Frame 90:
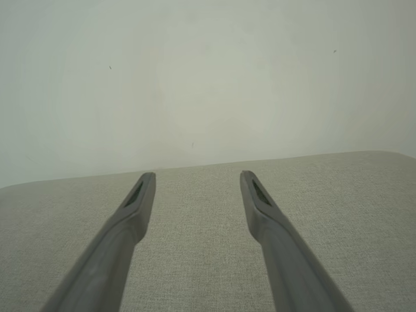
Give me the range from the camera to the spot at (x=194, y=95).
Maybe 59.4 cm.
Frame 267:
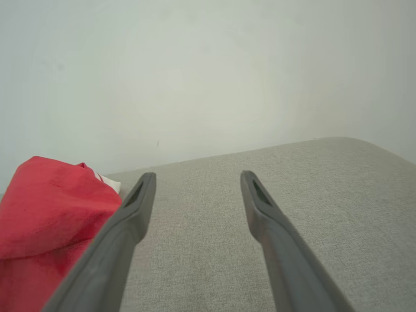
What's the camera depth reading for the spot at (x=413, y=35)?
It's roughly 52.7 cm from the lens.
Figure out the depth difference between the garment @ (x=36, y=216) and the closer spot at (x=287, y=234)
The garment @ (x=36, y=216) is farther by 11.5 cm.
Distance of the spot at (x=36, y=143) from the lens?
Looks like 61.0 cm.
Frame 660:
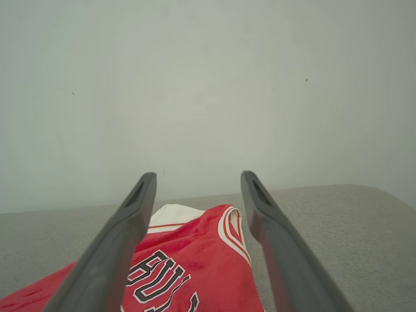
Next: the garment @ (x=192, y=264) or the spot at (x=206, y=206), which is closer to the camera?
That would be the garment @ (x=192, y=264).
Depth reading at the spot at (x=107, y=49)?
Its depth is about 51.2 cm.
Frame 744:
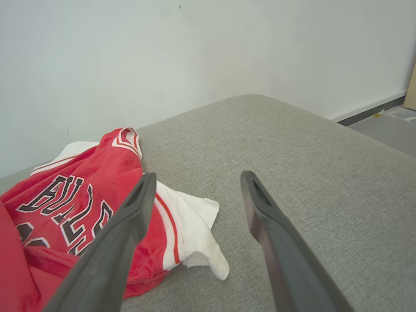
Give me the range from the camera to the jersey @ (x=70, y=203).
25.3 cm.
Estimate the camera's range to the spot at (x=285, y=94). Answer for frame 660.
I'd estimate 51.7 cm.
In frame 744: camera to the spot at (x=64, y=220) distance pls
The spot at (x=64, y=220) sits about 22.2 cm away.
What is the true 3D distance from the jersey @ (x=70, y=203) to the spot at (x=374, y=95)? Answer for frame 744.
approx 107.1 cm
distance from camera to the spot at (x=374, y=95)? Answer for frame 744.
Looks like 85.3 cm.
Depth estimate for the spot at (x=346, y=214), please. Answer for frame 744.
Looks like 18.8 cm.
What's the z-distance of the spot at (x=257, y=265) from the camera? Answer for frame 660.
Estimated at 25.2 cm.
